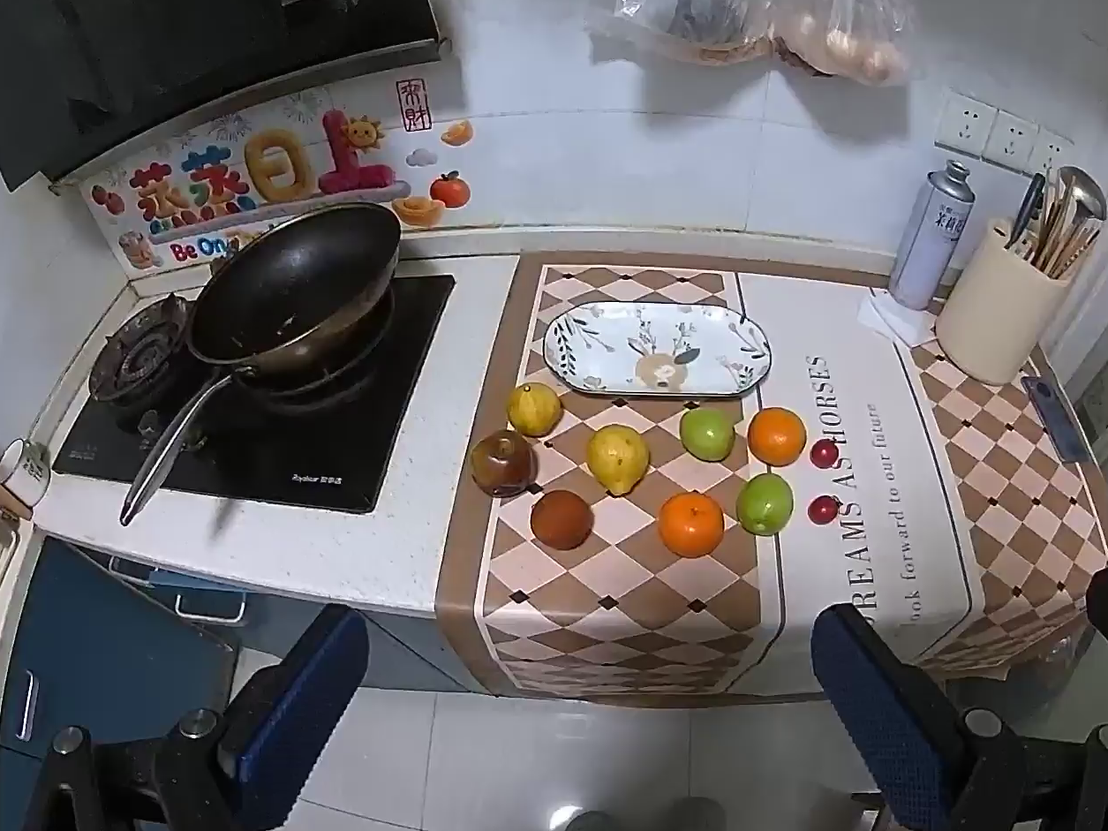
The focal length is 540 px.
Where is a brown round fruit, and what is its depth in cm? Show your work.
Location: (561, 520)
Edges: (531, 520), (592, 520)
Span in the image = 592 − 531 = 61 px
Real span ≈ 5.9 cm
Distance from the camera = focal length × real span / span in the image = 540 × 5.9 / 61 = 52.2 cm
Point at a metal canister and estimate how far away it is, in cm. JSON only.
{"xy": [944, 205], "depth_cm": 57.7}
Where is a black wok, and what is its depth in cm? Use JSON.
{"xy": [286, 301], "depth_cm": 67.9}
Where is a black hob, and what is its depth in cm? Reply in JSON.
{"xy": [326, 457], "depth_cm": 59.5}
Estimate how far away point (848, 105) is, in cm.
56.3
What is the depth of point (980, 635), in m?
0.51
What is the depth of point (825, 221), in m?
0.73
